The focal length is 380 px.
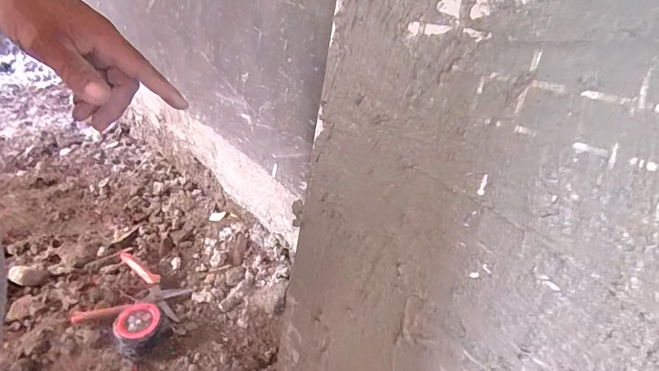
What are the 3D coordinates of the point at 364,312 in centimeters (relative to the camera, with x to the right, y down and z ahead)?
(2.8, 10.3, 31.1)

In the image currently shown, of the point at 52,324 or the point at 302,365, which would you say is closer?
the point at 302,365

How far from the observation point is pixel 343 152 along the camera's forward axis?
0.305 m

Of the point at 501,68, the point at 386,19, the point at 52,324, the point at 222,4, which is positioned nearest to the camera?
the point at 501,68

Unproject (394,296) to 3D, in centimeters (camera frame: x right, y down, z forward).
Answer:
(4.9, 8.3, 28.7)

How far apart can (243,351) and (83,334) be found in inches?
9.65

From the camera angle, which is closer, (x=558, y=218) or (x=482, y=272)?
(x=558, y=218)

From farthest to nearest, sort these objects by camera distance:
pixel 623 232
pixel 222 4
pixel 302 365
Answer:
pixel 222 4
pixel 302 365
pixel 623 232

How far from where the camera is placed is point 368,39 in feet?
0.895

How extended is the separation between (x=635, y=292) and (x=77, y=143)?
126.9 centimetres

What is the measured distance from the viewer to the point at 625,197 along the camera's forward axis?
18.2cm

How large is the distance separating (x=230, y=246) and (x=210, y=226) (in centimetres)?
8.4

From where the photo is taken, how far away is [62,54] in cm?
30.2

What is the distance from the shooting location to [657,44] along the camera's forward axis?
0.167m

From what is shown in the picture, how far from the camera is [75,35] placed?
1.016 ft

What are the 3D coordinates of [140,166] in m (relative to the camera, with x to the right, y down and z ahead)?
(-0.488, -0.049, 0.991)

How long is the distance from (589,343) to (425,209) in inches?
4.52

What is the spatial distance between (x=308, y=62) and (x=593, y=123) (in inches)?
11.87

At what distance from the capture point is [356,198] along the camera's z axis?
304 mm

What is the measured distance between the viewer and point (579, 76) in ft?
0.620

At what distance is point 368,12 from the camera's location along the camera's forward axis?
26.7 cm

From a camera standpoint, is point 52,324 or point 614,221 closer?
point 614,221

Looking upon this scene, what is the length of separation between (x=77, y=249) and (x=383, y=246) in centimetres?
68.0
